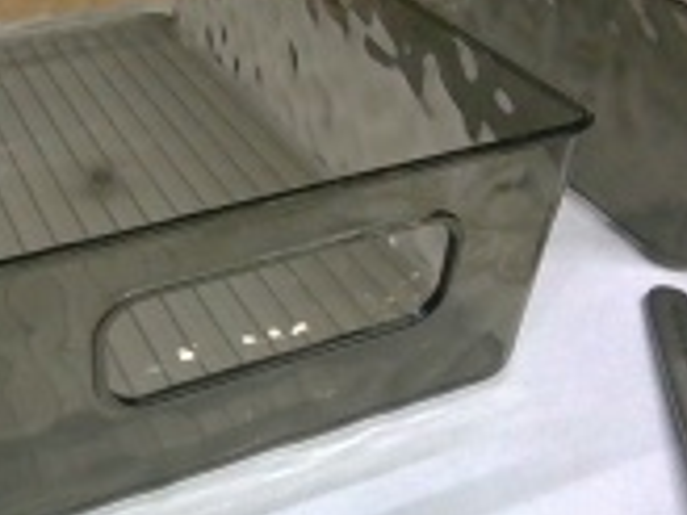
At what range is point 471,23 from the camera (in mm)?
356

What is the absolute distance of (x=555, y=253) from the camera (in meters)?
0.306

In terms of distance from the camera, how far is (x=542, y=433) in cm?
24.2

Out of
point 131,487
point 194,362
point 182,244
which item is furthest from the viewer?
point 194,362

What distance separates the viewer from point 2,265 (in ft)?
0.500

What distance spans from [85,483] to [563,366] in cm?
13.5

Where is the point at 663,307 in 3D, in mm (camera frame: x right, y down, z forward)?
(90, 15, 283)

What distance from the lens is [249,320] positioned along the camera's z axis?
0.263 meters

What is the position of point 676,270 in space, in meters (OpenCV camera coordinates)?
(0.100, 0.004, 0.303)

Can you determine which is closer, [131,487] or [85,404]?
[85,404]

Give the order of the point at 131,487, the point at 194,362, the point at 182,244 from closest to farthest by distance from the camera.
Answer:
1. the point at 182,244
2. the point at 131,487
3. the point at 194,362

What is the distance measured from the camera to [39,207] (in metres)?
0.293

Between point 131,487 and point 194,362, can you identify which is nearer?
point 131,487

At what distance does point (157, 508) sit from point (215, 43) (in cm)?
23.2

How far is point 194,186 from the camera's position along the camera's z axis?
1.021 ft

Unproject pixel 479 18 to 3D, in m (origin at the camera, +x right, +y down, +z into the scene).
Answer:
(0.048, -0.089, 0.352)

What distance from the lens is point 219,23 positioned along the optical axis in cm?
37.3

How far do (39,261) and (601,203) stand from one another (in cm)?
21.4

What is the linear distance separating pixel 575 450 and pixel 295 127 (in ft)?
0.508

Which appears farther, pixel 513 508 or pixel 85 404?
pixel 513 508

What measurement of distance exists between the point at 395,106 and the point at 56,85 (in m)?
0.157

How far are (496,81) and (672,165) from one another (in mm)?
80

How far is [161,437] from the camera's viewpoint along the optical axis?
200 millimetres
